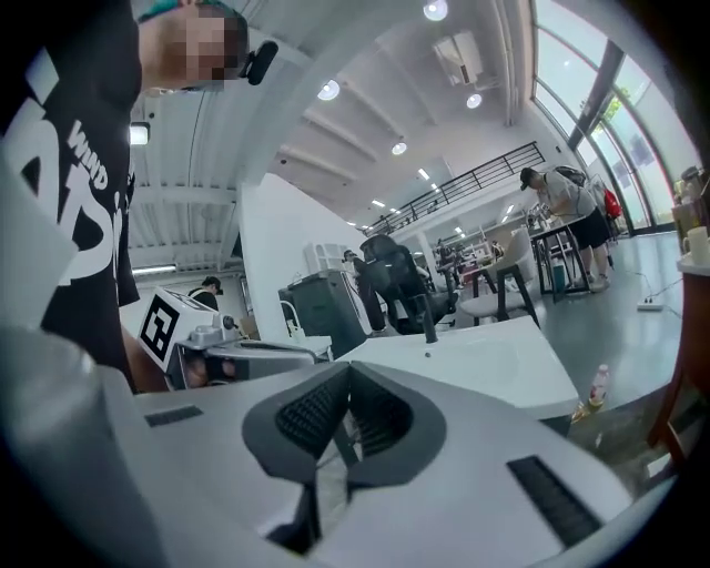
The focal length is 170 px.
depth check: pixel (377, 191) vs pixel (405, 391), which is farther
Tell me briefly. Pixel (377, 191), by depth.
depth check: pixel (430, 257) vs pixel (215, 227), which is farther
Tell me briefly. Pixel (430, 257), by depth.
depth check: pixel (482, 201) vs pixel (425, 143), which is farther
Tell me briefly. Pixel (425, 143), by depth.
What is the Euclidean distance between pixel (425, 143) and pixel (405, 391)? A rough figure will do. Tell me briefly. Approximately 7.7 metres.
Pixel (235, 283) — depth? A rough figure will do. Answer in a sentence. It's 4.2 metres away.
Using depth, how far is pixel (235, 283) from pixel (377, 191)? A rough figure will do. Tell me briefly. roughly 6.5 metres
